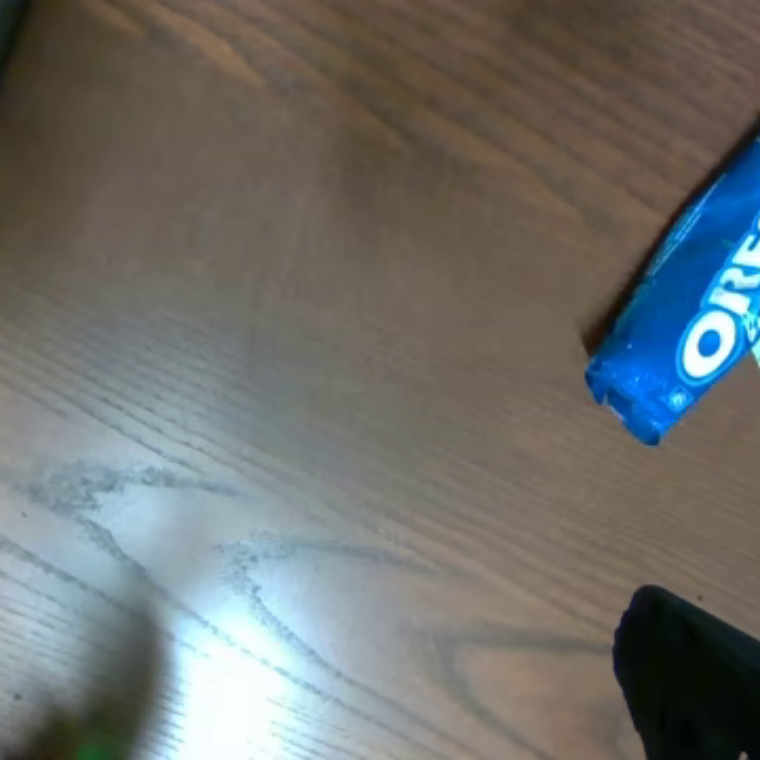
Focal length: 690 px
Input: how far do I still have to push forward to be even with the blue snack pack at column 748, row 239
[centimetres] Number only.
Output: 22.1
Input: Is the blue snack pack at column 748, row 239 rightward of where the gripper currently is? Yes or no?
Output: Yes
